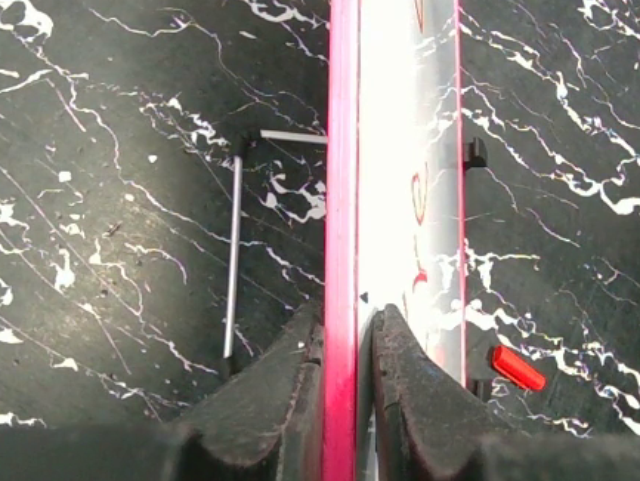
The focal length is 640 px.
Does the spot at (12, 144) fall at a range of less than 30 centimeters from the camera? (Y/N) N
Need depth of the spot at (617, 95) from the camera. About 50.3 centimeters
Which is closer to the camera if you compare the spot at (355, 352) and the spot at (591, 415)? The spot at (355, 352)
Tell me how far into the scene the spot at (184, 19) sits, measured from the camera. About 39.7 centimeters
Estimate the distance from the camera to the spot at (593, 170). About 48.3 centimeters
